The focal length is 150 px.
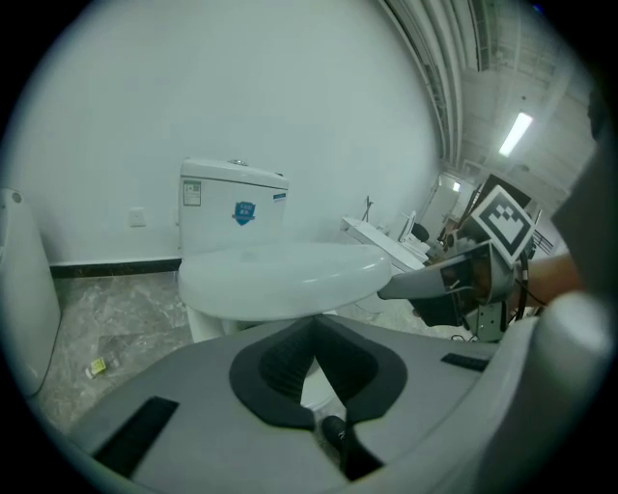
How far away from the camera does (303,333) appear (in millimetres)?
88

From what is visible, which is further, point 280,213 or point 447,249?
point 447,249

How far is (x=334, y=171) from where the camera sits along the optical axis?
1050 millimetres

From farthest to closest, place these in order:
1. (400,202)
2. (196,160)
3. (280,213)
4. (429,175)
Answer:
(429,175)
(400,202)
(280,213)
(196,160)

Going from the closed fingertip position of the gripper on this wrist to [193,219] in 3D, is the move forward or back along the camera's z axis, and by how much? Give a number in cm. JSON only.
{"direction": "forward", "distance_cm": 21.0}

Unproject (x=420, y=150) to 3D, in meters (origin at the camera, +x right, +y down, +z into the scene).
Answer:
(1.719, -1.503, 1.734)

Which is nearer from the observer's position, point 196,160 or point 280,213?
point 196,160

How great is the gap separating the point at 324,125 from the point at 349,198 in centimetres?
69.0

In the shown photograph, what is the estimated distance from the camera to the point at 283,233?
109.4 centimetres

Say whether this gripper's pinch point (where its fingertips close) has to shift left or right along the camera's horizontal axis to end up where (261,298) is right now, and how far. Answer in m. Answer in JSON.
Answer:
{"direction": "left", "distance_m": 0.044}

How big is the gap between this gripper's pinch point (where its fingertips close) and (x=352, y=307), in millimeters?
989

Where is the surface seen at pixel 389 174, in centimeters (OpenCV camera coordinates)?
(95.3, -87.9, 154.3)

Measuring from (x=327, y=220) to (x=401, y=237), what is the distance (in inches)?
38.10

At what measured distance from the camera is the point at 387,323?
924mm

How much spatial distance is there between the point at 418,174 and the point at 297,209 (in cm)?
249.1

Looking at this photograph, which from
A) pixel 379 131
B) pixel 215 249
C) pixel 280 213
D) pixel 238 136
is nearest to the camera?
pixel 215 249

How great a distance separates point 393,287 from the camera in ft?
0.473

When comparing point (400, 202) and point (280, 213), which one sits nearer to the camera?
point (280, 213)

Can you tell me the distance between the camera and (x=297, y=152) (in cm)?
79.9

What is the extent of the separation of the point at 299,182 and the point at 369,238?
1.911 ft

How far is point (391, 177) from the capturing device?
5.241ft

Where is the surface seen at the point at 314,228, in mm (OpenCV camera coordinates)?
(31, -161, 1269)

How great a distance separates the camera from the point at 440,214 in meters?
3.817

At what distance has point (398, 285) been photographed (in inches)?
5.50

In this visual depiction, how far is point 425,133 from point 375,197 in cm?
153.1

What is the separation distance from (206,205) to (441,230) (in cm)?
582.9

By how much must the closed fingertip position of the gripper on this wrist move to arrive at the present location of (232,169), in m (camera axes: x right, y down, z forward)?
(-0.208, -0.250, 0.211)
